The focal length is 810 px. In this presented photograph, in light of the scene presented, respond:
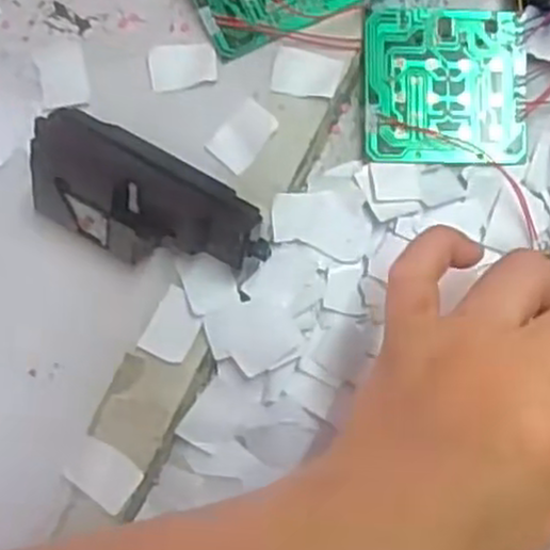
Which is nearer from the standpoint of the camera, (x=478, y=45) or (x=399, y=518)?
(x=399, y=518)

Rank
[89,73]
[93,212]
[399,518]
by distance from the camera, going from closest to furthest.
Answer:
[399,518]
[93,212]
[89,73]

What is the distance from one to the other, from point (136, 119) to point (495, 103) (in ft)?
0.521

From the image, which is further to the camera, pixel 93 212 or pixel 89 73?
pixel 89 73

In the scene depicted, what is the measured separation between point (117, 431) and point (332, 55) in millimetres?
187

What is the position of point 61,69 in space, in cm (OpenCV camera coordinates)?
(-9.2, -9.0, 38.8)

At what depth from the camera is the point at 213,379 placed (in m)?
0.352

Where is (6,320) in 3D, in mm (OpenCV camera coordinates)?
(-112, 20, 369)

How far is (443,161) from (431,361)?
0.136 meters

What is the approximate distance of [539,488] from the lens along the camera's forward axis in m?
0.225

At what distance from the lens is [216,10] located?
1.225 feet

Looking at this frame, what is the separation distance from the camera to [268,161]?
36.0 centimetres

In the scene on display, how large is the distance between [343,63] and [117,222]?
121 mm

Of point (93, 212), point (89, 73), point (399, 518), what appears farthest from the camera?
point (89, 73)

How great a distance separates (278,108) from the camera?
1.201ft

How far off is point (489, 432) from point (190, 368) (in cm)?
15.6

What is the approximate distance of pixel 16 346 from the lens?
1.196 ft

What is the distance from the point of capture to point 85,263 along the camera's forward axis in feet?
1.192

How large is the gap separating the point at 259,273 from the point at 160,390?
0.064m

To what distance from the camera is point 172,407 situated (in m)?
0.347

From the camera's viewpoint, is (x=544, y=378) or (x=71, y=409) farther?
(x=71, y=409)

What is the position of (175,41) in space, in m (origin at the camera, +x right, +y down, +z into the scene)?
(-0.042, -0.104, 0.383)

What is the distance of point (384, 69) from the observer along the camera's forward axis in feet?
1.185
